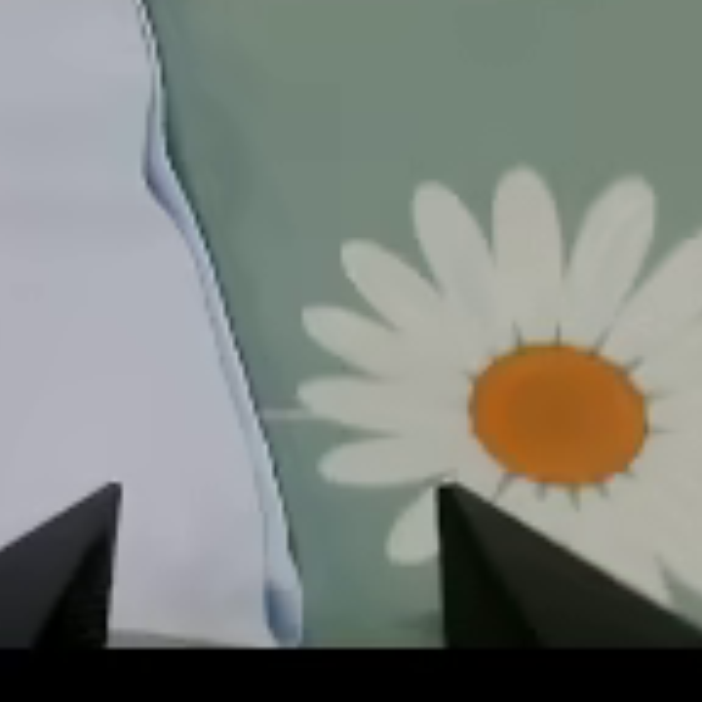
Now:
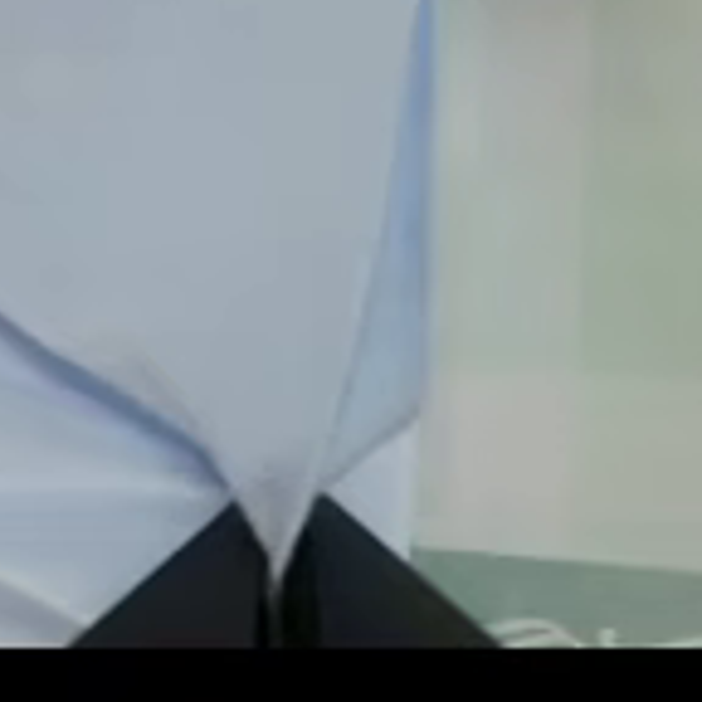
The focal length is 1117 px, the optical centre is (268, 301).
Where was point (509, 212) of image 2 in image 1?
out of view
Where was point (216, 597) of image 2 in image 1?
on the gripper
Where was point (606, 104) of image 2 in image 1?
out of view
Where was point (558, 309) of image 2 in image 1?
out of view
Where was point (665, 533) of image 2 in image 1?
out of view
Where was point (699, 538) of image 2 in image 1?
out of view
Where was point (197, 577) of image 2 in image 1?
on the gripper
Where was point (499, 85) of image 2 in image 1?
out of view
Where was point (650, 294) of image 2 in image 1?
out of view
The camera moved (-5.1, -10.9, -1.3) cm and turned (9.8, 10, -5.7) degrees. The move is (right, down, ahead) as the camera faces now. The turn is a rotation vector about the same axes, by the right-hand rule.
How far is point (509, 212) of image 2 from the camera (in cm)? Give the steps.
In image 1: out of view, so can't triangulate
Depth ≈ 21.2 cm
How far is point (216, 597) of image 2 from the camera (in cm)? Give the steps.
In image 1: it moves with the camera, so can't triangulate
Depth ≈ 14.5 cm
